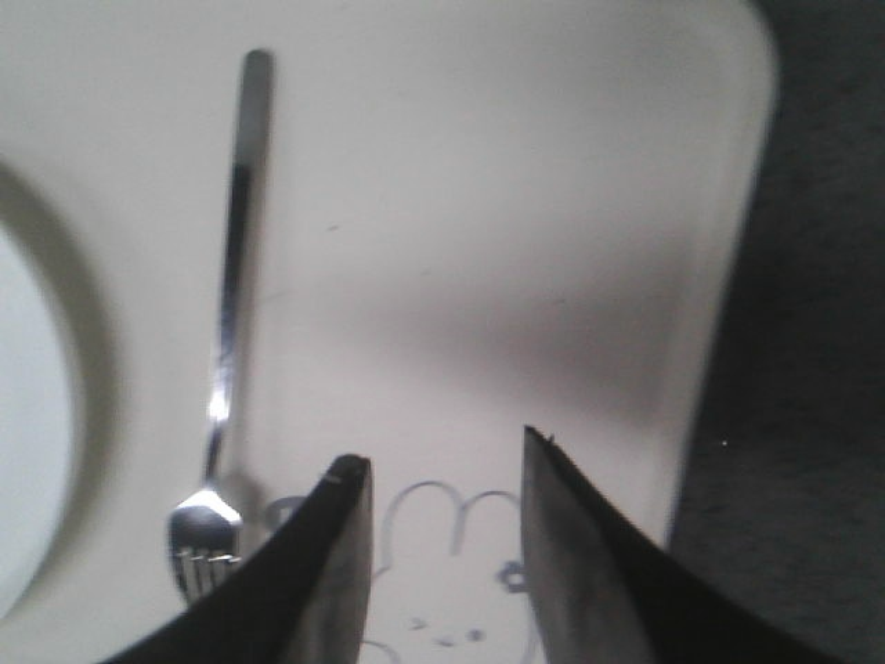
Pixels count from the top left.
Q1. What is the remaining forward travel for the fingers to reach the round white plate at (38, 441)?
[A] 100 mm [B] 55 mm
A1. [A]

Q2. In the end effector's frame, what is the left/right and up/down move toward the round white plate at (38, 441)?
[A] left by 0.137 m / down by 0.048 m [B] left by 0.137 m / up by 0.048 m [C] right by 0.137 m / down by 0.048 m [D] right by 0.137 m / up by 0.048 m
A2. [A]

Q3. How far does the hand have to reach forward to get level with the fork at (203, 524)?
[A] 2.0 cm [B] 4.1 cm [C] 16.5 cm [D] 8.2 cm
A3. [D]

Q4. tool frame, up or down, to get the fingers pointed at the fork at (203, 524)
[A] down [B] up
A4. [A]

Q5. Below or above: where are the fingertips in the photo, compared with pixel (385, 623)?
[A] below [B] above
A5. [B]

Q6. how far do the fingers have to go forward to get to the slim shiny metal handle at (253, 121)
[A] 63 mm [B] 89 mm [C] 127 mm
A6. [C]

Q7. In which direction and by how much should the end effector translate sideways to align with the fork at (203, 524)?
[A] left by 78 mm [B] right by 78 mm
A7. [A]

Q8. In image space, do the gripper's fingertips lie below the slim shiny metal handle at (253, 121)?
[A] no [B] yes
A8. [B]

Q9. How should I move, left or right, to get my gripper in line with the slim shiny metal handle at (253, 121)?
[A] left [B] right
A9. [A]

